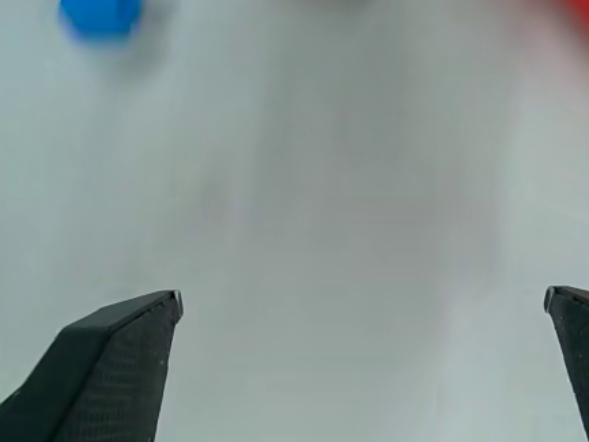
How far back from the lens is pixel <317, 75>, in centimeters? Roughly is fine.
21

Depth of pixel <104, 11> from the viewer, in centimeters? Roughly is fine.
20

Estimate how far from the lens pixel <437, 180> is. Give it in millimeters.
185

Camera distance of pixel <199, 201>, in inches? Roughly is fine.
8

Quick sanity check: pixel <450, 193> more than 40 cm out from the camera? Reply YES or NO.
NO

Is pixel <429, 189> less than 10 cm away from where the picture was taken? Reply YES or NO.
NO

